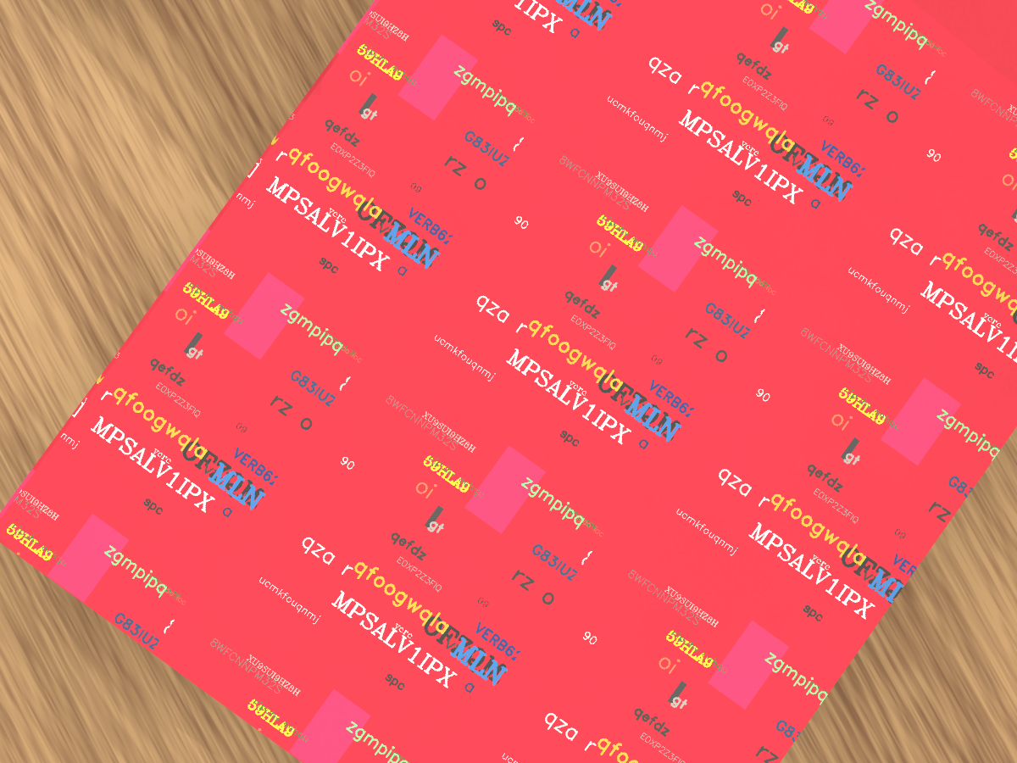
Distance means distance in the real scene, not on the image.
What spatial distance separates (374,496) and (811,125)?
123 millimetres

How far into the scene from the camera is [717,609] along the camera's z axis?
0.458m

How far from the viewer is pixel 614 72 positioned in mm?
465

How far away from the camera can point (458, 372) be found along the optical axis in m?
0.461

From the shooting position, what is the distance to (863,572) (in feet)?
1.505

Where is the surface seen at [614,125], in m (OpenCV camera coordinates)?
(0.023, -0.055, 0.465)

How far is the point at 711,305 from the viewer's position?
46.2cm

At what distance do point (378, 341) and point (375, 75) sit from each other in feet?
0.188

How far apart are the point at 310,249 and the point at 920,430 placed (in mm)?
136

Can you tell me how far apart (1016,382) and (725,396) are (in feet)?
0.204

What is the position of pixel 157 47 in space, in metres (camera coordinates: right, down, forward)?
(-0.079, -0.075, 0.487)

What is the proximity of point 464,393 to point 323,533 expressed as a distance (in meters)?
0.042

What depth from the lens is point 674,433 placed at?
18.14 inches

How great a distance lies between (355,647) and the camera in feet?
1.503

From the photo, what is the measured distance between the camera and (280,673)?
0.458 metres

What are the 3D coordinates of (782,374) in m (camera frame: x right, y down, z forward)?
(0.058, -0.002, 0.461)

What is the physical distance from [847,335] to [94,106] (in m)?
0.175

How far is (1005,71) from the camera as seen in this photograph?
46.5cm
